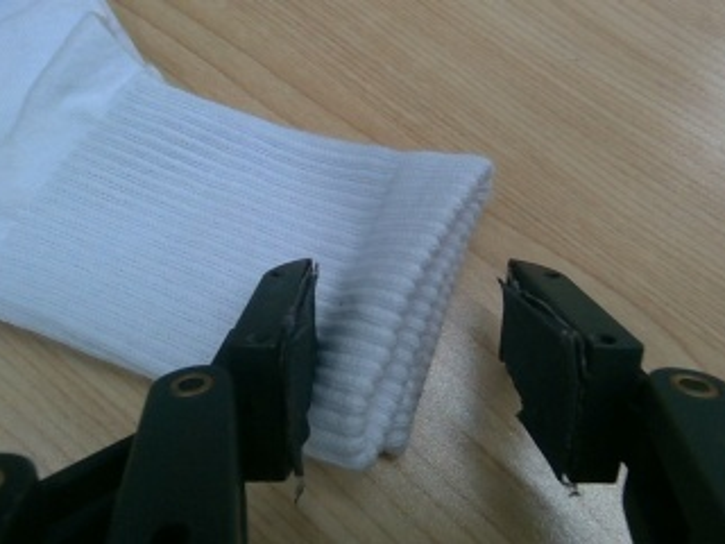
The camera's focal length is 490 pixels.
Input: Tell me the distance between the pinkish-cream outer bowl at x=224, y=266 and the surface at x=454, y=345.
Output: Pinkish-cream outer bowl not found
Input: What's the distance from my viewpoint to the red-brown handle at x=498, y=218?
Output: No red-brown handle in view
Input: Point to the ribbed cuff.
Output: x=171, y=239
